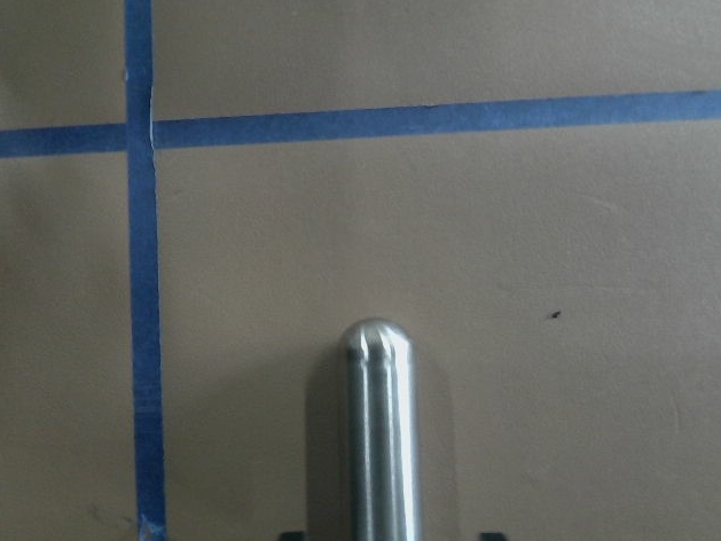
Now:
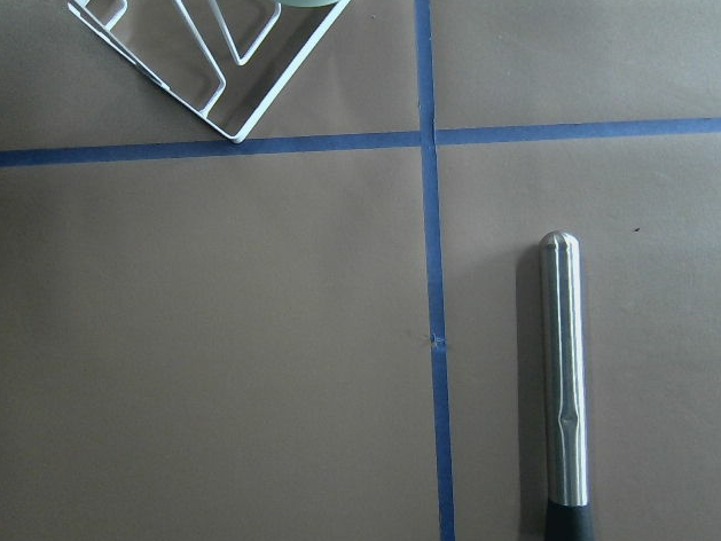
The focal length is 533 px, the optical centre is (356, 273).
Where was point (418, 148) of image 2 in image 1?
[123, 155]
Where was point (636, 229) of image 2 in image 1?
[555, 314]
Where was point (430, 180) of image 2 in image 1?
[143, 215]
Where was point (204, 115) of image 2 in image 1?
out of view
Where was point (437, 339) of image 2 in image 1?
[149, 527]
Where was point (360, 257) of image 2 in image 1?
[9, 361]
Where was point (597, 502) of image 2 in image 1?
out of view
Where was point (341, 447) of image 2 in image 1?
out of view
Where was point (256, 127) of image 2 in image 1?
out of view
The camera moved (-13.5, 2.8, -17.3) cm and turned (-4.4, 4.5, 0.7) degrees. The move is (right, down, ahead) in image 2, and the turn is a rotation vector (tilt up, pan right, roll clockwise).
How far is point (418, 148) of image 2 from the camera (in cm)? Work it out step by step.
Same point in image 1: (123, 155)
Lens distortion: small
Corrected for the turn = (123, 155) rotated by (4.4, -4.5, -0.7) degrees = (64, 109)
Disparity in x = 64 - 418 = -354 px
Pixels from centre = 64 - 356 = -292 px
Depth = (focal length * move right - pixels from centre * move ahead) / disparity = (533 * (-13.5) - (-292) * (-17.3)) / (-354) = (-7195.5 - 5051.6) / (-354) = -12247.1 / (-354) = 34.6 cm
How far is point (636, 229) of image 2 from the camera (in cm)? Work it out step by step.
Same point in image 1: (555, 314)
Lens distortion: small
Corrected for the turn = (555, 314) rotated by (4.4, -4.5, -0.7) degrees = (508, 270)
Disparity in x = 508 - 636 = -128 px
Pixels from centre = 508 - 356 = 152 px
Depth = (focal length * move right - pixels from centre * move ahead) / disparity = (533 * (-13.5) - 152 * (-17.3)) / (-128) = (-7195.5 - (-2629.6)) / (-128) = -4565.9 / (-128) = 35.7 cm
